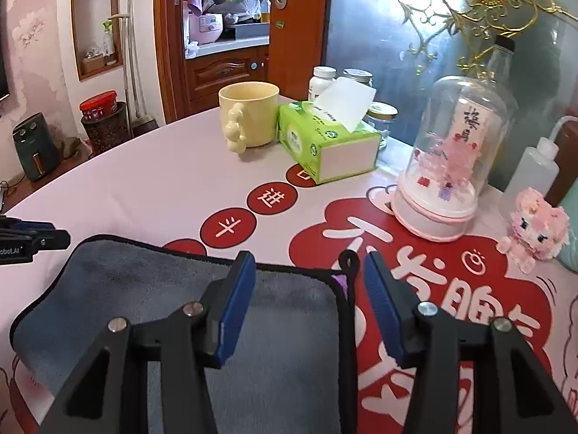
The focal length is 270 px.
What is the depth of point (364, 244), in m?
0.272
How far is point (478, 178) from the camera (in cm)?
27.5
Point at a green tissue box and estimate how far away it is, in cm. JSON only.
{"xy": [326, 144], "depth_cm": 31.3}
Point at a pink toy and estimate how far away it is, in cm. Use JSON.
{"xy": [536, 227], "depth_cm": 22.3}
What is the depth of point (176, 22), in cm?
87.1
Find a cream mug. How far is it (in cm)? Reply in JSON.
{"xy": [249, 118], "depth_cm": 35.8}
